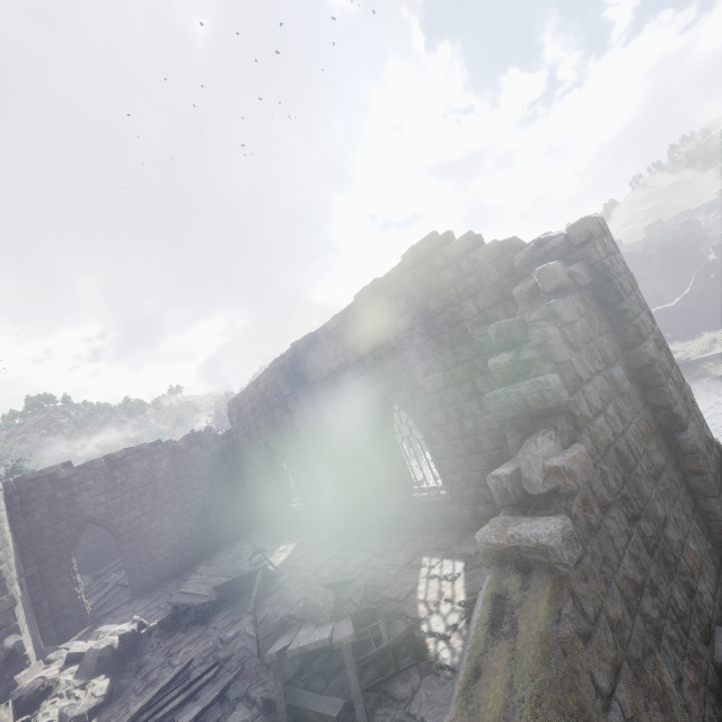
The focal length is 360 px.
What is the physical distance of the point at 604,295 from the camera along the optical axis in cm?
584

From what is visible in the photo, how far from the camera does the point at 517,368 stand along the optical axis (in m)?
4.63

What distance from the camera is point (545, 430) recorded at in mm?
4008

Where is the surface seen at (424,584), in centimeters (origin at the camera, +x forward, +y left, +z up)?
(779, -138, -483)

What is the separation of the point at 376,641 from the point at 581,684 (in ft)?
16.1

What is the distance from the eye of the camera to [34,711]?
8.70m

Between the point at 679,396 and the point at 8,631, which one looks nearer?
the point at 679,396

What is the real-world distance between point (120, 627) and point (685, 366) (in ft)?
122

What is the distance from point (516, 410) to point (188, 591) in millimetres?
12925

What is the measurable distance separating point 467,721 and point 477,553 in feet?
19.9

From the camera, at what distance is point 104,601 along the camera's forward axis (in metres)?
17.5

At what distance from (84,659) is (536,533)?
12701 mm

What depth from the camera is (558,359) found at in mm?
4348

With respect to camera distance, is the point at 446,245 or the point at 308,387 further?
the point at 308,387

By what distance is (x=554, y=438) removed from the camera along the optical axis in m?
3.96

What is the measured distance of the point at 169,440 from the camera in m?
19.1

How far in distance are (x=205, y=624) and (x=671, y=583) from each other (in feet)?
37.8

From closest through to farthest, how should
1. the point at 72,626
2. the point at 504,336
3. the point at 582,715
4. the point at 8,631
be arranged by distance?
the point at 582,715 < the point at 504,336 < the point at 8,631 < the point at 72,626

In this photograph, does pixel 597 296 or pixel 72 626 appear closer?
pixel 597 296

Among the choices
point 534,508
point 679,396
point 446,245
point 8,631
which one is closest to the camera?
point 534,508

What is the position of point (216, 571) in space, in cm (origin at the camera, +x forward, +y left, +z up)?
(1264, 508, -737)

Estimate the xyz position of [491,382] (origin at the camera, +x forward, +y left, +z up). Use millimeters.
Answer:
(7898, -2851, -481)

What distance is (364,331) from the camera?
10297mm
